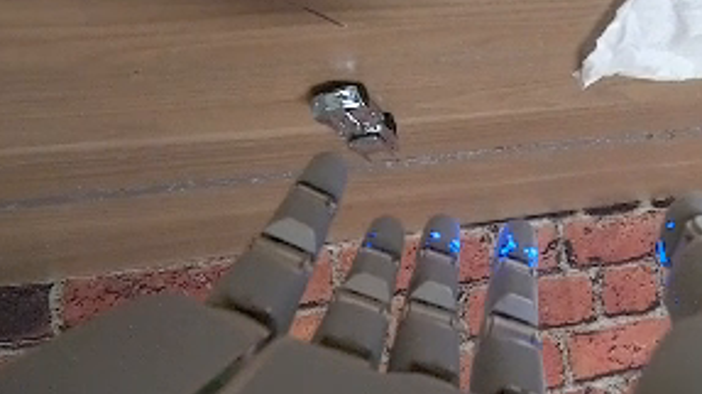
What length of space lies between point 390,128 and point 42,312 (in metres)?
0.50

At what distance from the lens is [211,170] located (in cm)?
40.8

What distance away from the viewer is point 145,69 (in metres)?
0.28

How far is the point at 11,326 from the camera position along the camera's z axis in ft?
2.19

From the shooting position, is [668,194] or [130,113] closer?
[130,113]

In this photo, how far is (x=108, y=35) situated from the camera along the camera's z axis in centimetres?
25.4

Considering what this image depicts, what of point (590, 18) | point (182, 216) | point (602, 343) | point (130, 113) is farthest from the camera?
point (602, 343)

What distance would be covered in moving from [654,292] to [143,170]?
0.63m

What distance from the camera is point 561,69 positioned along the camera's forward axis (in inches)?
12.24

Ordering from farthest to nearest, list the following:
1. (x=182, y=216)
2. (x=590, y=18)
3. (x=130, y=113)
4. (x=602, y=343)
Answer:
(x=602, y=343)
(x=182, y=216)
(x=130, y=113)
(x=590, y=18)

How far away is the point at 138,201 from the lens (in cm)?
45.7

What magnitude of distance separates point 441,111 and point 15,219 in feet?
1.06

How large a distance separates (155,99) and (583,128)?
0.955 feet

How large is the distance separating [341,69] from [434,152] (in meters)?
0.15

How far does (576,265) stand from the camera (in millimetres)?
683

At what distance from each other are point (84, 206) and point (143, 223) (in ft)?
0.19

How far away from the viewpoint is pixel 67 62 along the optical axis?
0.27 metres

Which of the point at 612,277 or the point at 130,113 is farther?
the point at 612,277

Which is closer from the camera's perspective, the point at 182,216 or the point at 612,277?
the point at 182,216

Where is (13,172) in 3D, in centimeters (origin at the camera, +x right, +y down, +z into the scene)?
(-19.1, -1.0, 38.0)

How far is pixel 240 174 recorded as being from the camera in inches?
16.69

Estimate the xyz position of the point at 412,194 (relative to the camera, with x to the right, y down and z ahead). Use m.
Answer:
(0.062, -0.001, 0.526)

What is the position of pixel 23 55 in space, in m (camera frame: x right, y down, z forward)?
(-0.127, -0.051, 0.264)
